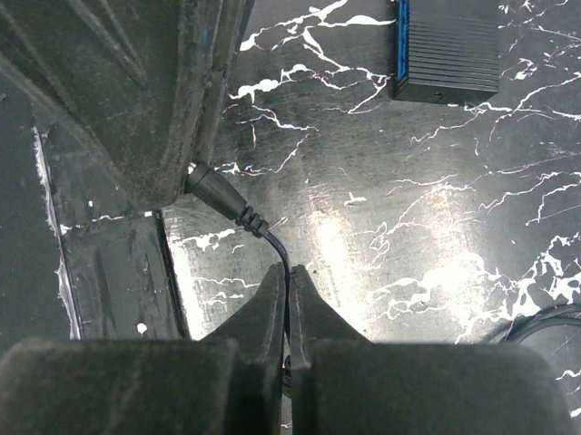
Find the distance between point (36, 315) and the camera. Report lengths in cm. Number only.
25.2
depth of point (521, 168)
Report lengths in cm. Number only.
29.4
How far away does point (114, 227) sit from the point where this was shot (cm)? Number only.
26.3
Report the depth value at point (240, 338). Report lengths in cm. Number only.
7.8
